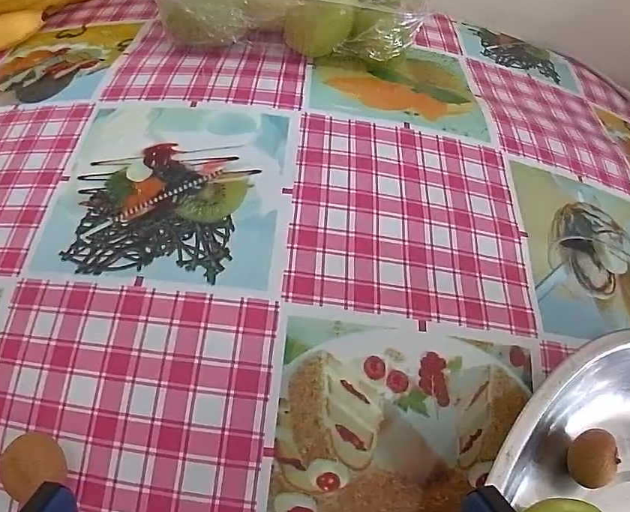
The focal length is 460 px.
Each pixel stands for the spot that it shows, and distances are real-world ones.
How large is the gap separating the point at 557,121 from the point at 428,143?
0.444 ft

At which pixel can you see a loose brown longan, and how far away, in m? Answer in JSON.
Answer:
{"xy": [34, 462], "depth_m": 0.122}

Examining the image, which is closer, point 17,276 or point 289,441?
point 289,441

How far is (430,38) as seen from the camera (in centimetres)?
35.0

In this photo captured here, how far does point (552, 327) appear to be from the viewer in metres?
0.206

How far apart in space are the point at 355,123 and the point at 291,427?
0.176 metres

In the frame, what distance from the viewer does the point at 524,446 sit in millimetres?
138

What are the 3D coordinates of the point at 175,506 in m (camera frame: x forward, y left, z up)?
(0.141, 0.049, -0.088)

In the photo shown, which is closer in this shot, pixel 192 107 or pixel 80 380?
pixel 80 380

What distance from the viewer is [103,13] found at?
332 mm

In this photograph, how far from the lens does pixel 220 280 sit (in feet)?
0.636

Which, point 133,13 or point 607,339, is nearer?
point 607,339

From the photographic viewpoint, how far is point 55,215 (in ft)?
0.672

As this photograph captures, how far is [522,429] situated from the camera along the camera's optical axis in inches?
5.55

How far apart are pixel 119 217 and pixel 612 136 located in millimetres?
371

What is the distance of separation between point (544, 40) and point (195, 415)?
0.454m

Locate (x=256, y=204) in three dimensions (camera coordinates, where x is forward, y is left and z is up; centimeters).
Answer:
(22.0, 2.8, 2.5)

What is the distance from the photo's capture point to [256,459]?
155 mm
